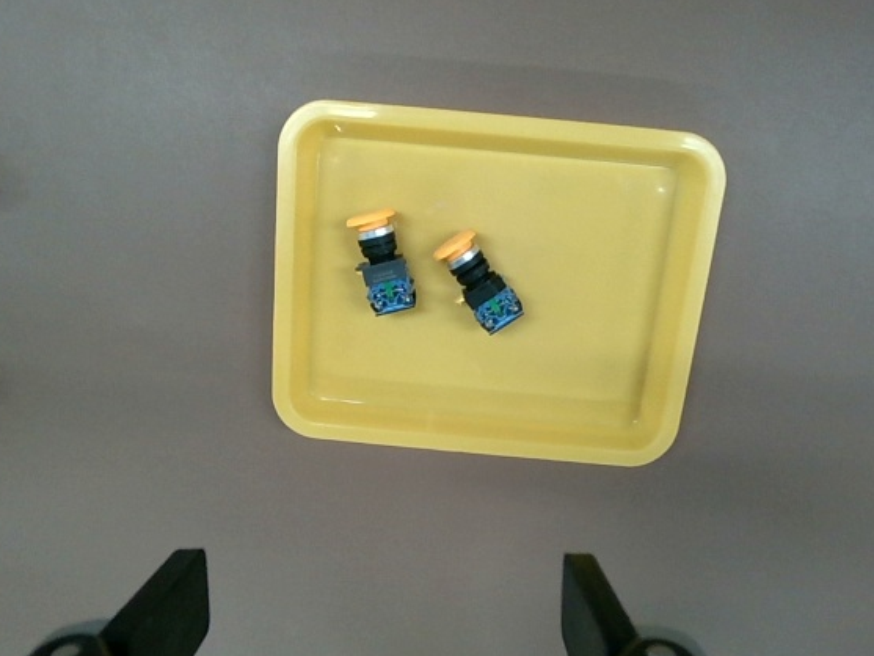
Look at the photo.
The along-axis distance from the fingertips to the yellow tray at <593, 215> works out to 33.1 cm.
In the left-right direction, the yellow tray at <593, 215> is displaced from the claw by 14.1 cm to the right.
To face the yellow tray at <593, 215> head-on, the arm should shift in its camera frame up.
